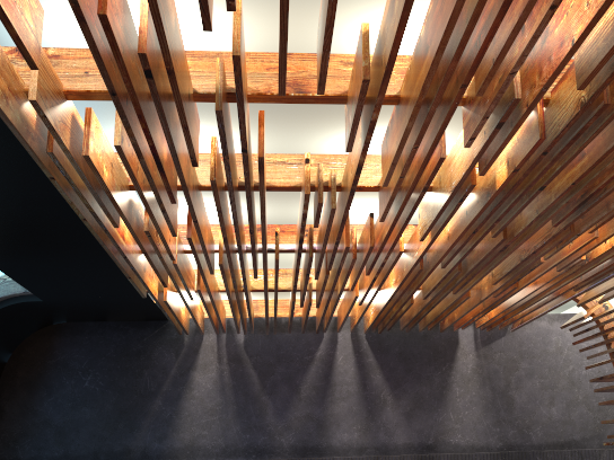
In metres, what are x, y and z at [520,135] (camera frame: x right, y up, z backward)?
(0.91, 0.40, -4.12)

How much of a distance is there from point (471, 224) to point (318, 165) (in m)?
0.95

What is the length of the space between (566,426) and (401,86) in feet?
22.5

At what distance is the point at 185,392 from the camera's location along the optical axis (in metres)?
9.86

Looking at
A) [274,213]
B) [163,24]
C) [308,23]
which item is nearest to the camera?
[163,24]

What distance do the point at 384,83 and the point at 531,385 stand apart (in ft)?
23.9

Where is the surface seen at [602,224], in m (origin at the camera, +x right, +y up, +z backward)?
(1.64, 0.02, -5.40)

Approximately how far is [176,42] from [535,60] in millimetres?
1229

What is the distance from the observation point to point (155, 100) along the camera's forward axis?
3435mm

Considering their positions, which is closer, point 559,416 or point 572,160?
point 572,160

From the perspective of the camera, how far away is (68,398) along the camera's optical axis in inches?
387

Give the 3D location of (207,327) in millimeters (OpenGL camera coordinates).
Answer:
(-967, -946, -10003)

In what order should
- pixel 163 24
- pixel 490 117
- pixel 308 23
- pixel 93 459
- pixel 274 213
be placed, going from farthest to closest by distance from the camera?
pixel 93 459
pixel 274 213
pixel 308 23
pixel 490 117
pixel 163 24

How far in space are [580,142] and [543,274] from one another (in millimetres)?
3059

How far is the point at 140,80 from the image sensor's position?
136 inches

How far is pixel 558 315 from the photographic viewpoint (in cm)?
1014

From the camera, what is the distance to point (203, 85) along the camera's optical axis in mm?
3877

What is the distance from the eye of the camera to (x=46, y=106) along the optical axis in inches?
142

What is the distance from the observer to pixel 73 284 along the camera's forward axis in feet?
25.3

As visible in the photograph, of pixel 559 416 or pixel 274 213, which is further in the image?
pixel 559 416

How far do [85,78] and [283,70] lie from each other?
105 cm

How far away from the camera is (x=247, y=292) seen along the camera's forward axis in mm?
7509

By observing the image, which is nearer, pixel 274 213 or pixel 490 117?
pixel 490 117
